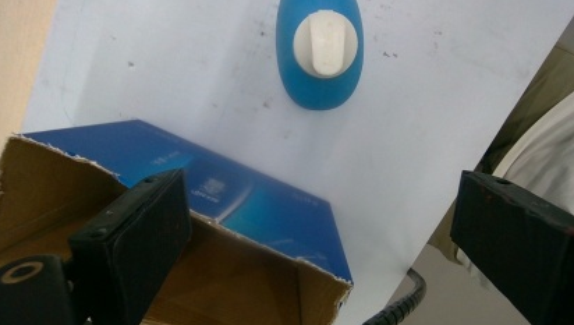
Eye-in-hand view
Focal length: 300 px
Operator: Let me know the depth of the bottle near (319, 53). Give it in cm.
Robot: 14.7 cm.
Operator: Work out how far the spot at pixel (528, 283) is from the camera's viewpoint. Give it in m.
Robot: 0.068 m.
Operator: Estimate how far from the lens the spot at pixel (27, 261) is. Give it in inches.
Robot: 2.4 in.
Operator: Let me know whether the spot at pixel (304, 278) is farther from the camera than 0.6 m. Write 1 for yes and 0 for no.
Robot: 0
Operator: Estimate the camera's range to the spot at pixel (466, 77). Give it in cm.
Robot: 34.4 cm.
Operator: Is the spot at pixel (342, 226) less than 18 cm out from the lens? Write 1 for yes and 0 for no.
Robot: 0
